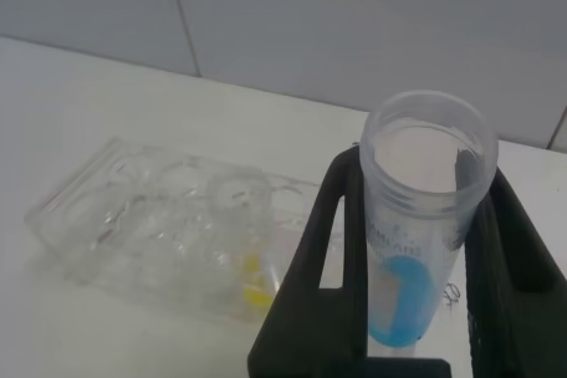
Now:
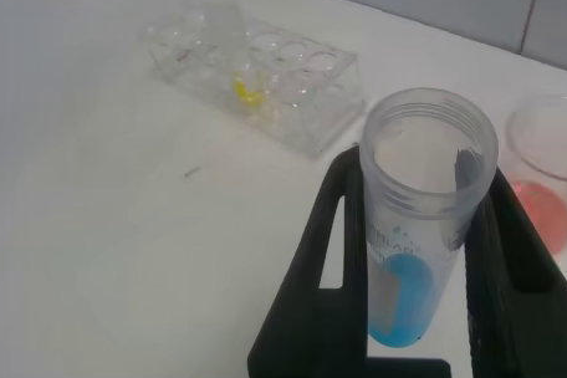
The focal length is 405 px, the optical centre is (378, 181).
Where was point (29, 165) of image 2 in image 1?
out of view
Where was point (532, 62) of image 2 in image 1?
out of view
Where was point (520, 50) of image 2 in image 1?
[549, 145]
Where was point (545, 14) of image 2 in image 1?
out of view
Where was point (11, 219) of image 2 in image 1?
out of view
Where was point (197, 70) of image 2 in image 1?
[125, 245]
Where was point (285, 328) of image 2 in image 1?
on the gripper
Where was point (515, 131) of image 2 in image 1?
out of view
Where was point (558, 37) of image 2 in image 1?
out of view
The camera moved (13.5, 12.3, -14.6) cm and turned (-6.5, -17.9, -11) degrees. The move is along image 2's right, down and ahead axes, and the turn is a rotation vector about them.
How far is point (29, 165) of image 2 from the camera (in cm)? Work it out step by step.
Same point in image 1: out of view, so can't triangulate
Depth by eye: about 42.7 cm
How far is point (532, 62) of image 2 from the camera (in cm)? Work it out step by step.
Same point in image 1: out of view, so can't triangulate
Depth by eye: about 47.6 cm
